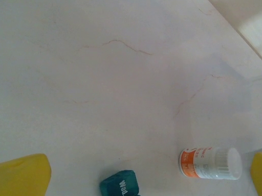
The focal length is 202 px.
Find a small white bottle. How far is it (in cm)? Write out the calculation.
Position in the image: (210, 163)
Edge pixels: (178, 162), (241, 164)
Size in pixels = sqrt((241 - 178)^2 + (164 - 162)^2) = 63 px
Physical size ≈ 8.9 cm
Distance = focal length * physical size / size in pixels = 202 * 8.9 / 63 = 28.5 cm
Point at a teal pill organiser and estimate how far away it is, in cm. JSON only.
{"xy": [121, 190], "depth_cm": 21.4}
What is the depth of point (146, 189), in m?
0.261
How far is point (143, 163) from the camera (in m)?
0.269
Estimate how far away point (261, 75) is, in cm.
68.7
